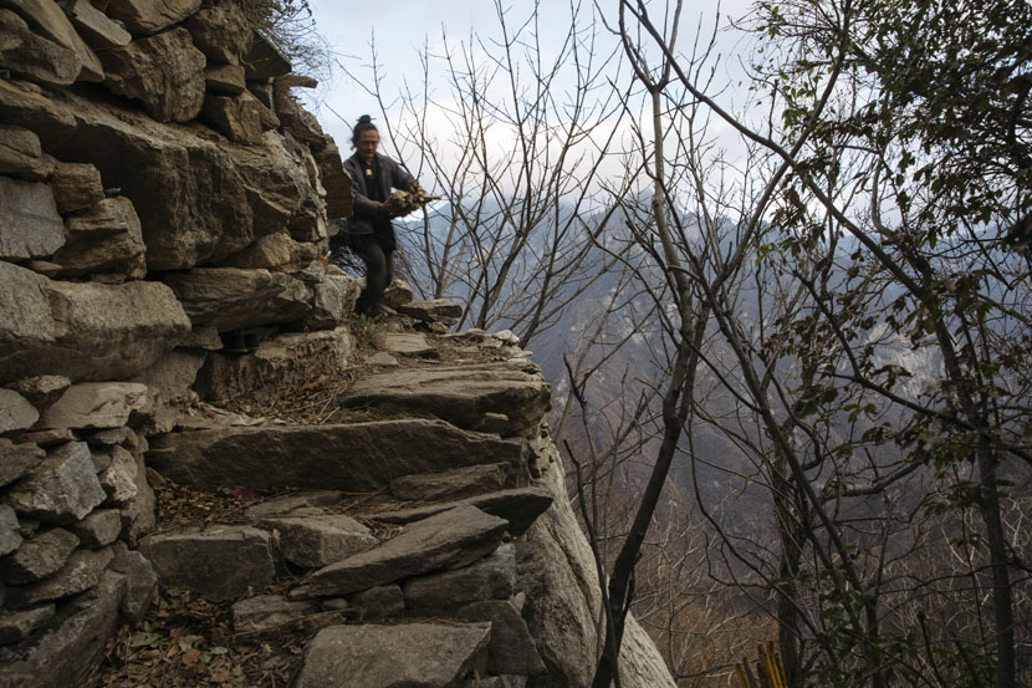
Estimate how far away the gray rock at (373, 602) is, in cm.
252.7
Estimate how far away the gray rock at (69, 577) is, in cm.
227.0
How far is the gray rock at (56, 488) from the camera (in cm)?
231.8
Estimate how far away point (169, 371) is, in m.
3.494
